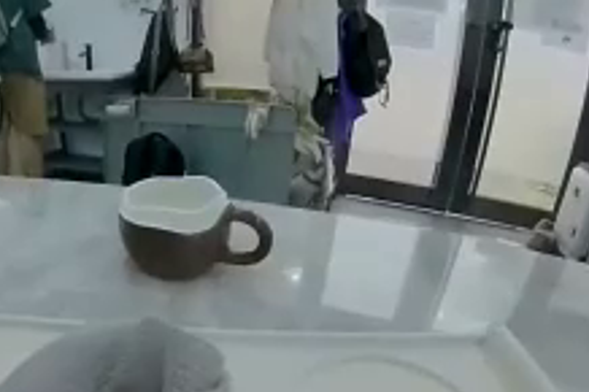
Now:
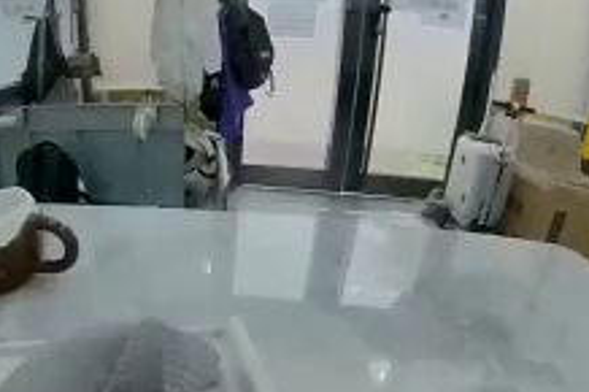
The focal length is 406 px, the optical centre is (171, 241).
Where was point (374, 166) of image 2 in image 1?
[482, 189]
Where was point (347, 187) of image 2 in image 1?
[452, 208]
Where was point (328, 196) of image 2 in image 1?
[432, 214]
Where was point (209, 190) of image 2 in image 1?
[313, 197]
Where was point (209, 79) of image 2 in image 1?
[324, 84]
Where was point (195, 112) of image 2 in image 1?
[307, 116]
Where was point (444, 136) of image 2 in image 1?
[557, 165]
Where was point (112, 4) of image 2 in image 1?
[228, 1]
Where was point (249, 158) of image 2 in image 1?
[355, 168]
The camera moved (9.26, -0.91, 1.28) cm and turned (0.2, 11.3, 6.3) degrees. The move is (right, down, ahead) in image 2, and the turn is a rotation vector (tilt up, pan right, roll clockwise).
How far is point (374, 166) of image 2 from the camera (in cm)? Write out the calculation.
Same point in image 1: (482, 189)
Lens distortion: too large to triangulate
Depth ≈ 244.2 cm
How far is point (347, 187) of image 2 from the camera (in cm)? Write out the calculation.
Same point in image 1: (452, 208)
Lens distortion: too large to triangulate
Depth ≈ 253.1 cm
